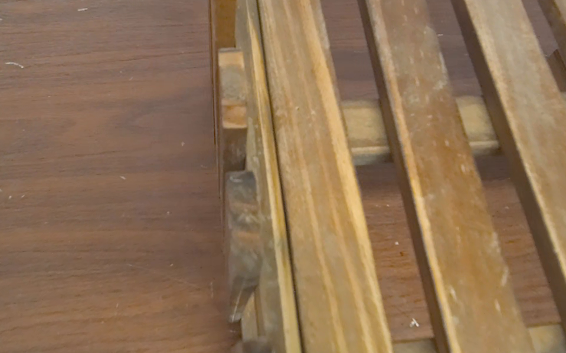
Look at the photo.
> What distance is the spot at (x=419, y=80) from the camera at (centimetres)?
~13.8 cm
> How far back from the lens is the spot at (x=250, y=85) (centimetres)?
~13.1 cm
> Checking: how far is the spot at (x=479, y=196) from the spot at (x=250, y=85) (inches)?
~3.1 in
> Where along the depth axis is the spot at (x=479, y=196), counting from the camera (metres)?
~0.129 m
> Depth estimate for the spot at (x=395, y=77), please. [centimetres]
~13.8 cm
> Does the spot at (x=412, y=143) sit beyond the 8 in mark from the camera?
no
